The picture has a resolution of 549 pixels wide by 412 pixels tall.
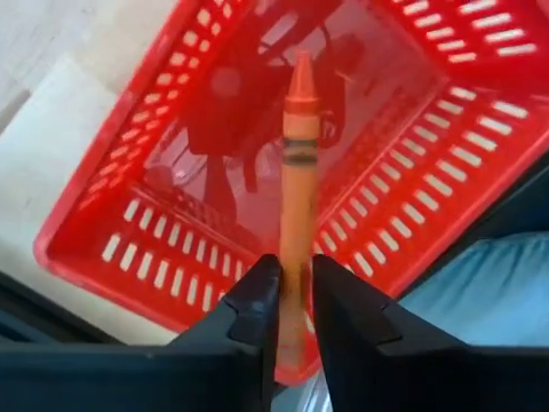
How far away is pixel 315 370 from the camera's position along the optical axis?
0.514 ft

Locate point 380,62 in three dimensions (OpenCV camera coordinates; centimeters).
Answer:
(4.5, -6.1, 15.8)

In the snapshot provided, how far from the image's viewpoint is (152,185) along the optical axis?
0.543 ft

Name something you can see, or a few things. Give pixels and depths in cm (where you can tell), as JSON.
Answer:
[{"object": "red basket", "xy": [125, 247], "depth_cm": 14.1}, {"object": "orange crayon", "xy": [295, 172]}]

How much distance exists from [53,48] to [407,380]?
0.529 feet

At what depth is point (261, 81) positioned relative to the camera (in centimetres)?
15.5

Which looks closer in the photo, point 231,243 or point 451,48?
point 451,48

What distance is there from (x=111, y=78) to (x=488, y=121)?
0.480ft

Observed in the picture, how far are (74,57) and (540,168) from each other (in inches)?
8.69

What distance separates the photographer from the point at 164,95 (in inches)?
5.08

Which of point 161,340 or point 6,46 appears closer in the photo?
point 6,46

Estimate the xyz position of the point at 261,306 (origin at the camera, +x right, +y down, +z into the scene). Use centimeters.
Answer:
(-0.3, 1.9, 7.2)

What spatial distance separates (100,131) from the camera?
10.2cm

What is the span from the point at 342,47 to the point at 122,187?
0.109m

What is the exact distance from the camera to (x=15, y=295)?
176 millimetres

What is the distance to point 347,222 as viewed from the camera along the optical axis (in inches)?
6.72

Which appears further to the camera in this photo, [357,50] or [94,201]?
[357,50]

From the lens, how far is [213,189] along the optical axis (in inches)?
6.73
